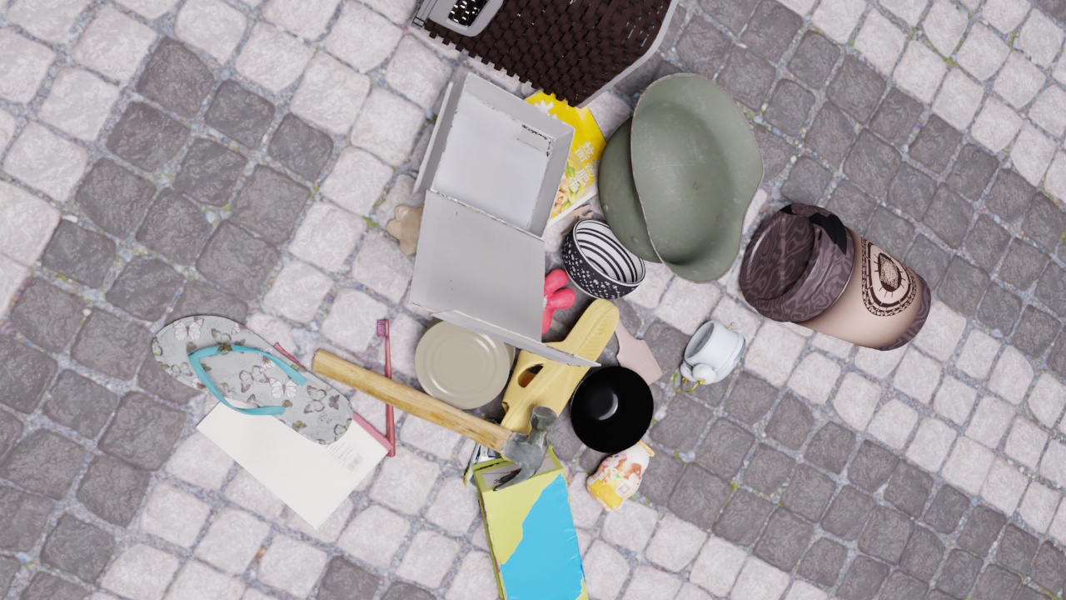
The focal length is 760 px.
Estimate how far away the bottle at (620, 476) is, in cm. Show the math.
Endpoints: (595, 499), (649, 446)
Actual size ≈ 10.9 cm
Size in pixels = √((649 − 595)² + (499 − 446)²) = 76 px
Depth = focal length × actual size ÷ size in pixels = 760 × 10.9 ÷ 76 = 109.0 cm
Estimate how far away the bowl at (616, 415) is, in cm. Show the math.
Endpoints: (610, 365), (610, 454)
Actual size ≈ 12.7 cm
Size in pixels = 454 − 365 = 89 px
Depth = focal length × actual size ÷ size in pixels = 760 × 12.7 ÷ 89 = 108.4 cm
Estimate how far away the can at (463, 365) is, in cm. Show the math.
Endpoints: (415, 351), (507, 382)
Actual size ≈ 12.9 cm
Size in pixels = √((507 − 415)² + (382 − 351)²) = 97 px
Depth = focal length × actual size ÷ size in pixels = 760 × 12.9 ÷ 97 = 101.1 cm
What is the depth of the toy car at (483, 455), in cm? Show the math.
Endpoints: (492, 418), (466, 485)
Actual size ≈ 10.1 cm
Size in pixels = √((492 − 466)² + (485 − 418)²) = 72 px
Depth = focal length × actual size ÷ size in pixels = 760 × 10.1 ÷ 72 = 106.6 cm
